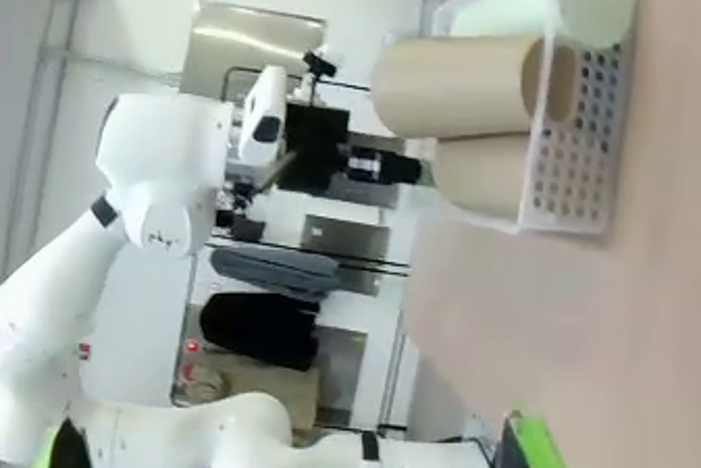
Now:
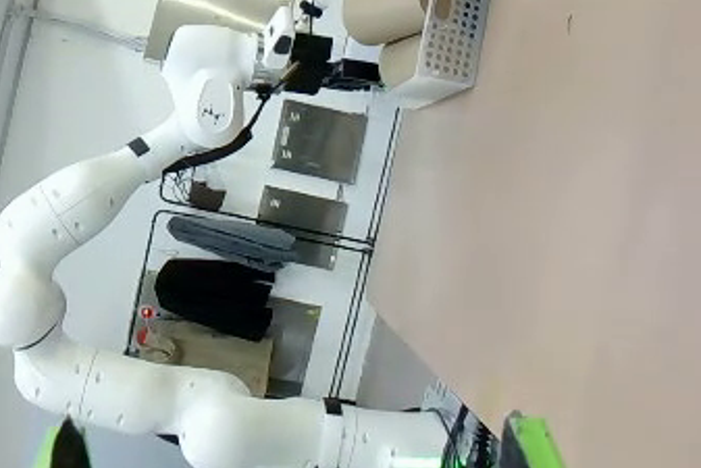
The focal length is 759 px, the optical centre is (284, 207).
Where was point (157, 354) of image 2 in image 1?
[202, 388]
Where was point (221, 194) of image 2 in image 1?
[261, 225]
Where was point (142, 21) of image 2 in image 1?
[175, 57]
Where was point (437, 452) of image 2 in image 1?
out of view
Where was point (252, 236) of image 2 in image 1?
[296, 263]
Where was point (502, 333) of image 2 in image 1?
[532, 364]
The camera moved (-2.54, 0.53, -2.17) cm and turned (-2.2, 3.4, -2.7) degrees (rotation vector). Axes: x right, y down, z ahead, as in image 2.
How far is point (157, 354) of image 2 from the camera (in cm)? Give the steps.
Match in image 1: (202, 388)
Lens distortion: small
Without the rotation = (202, 388) rotated by (2.2, -3.4, 2.7) degrees = (149, 354)
Disparity in x = 149 - 157 = -8 px, too small to triangulate
Depth: about 412.0 cm
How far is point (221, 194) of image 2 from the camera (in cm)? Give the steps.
Match in image 1: (261, 225)
Lens distortion: small
Without the rotation = (261, 225) rotated by (2.2, -3.4, 2.7) degrees = (216, 194)
Disparity in x = 216 - 221 = -5 px, too small to triangulate
Depth: about 430.1 cm
